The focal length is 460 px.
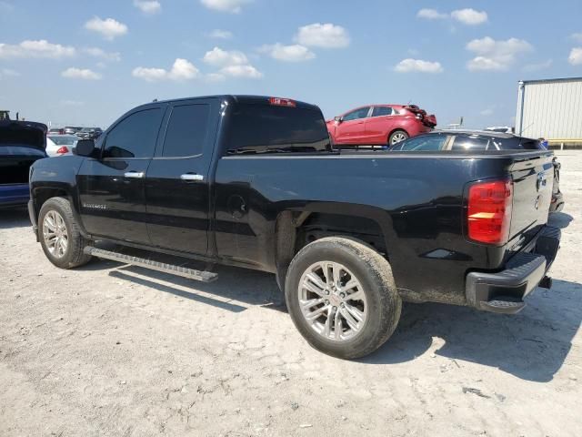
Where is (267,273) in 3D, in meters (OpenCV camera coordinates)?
(-0.27, 0.65, 5.50)

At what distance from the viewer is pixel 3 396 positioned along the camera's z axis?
296 cm

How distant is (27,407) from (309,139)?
11.3 ft

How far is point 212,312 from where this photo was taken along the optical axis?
4312 mm

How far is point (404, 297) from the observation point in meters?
3.20

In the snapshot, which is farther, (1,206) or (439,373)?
(1,206)

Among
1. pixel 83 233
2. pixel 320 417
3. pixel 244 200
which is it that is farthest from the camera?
pixel 83 233

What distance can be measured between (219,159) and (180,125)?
0.75 meters

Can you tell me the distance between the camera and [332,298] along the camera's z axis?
3.40 m

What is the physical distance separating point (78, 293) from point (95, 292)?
0.17m

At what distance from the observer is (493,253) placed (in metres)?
2.80

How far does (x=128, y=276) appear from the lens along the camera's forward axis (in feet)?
17.9

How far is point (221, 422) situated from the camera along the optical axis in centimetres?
267

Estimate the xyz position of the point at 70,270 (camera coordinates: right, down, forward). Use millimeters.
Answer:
(-2699, 640, 5688)

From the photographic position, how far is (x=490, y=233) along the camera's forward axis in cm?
276

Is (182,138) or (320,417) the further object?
(182,138)

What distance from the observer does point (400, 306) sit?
3.27m

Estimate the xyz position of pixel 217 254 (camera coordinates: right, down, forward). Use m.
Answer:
(-0.65, 0.32, 4.15)

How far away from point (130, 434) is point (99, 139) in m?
3.60

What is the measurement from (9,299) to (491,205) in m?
4.55

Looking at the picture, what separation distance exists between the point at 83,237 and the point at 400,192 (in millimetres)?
4059

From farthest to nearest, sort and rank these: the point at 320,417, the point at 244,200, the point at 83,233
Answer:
the point at 83,233 → the point at 244,200 → the point at 320,417
